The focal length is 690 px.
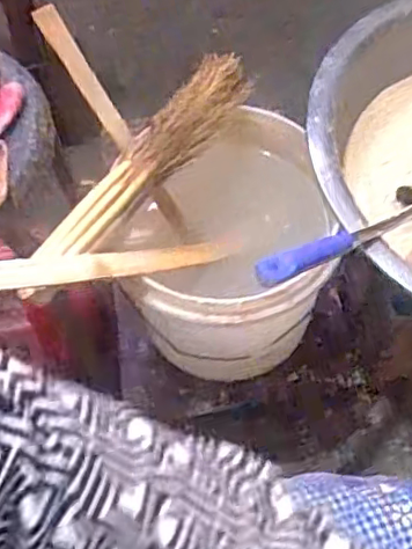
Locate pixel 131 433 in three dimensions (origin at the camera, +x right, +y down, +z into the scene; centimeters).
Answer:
(-3.0, 6.5, 29.6)

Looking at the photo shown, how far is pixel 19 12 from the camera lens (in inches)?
45.25

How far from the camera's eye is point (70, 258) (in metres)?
0.606

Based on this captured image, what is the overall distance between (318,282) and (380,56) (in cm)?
36.5

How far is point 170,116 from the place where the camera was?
70.4 centimetres

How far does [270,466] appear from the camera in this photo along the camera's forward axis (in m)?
0.329

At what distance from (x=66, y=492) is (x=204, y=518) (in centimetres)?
5.6

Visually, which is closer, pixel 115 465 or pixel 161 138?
pixel 115 465

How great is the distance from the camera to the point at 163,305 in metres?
0.663

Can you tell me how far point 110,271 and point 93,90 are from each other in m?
0.230

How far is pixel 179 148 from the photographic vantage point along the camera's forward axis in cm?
69.1

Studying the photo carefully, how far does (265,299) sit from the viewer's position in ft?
2.150

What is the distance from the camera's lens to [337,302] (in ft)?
2.908

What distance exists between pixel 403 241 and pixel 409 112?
0.168 meters

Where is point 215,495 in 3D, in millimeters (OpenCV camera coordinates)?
(5, 92, 298)

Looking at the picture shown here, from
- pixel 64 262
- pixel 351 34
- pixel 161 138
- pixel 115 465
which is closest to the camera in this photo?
pixel 115 465

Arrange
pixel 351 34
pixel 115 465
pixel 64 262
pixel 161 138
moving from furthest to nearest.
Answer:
1. pixel 351 34
2. pixel 161 138
3. pixel 64 262
4. pixel 115 465

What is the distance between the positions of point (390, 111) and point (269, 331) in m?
0.332

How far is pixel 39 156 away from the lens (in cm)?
67.2

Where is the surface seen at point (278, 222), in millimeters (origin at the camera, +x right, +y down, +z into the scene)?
(80, -57, 748)

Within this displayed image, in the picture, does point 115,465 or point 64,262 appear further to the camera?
point 64,262

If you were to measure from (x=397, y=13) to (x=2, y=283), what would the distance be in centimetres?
59.5
